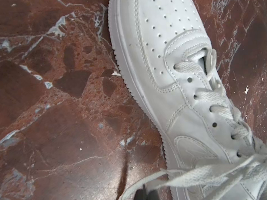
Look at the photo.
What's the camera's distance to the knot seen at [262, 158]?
15 centimeters
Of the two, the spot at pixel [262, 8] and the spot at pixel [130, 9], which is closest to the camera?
the spot at pixel [130, 9]
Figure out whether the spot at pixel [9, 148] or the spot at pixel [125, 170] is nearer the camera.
the spot at pixel [9, 148]
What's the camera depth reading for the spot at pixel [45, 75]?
17 centimeters
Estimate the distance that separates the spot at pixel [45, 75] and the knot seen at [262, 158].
19 centimeters
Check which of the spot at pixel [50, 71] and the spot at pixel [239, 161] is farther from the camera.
the spot at pixel [50, 71]
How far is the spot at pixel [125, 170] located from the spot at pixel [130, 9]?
15 centimeters
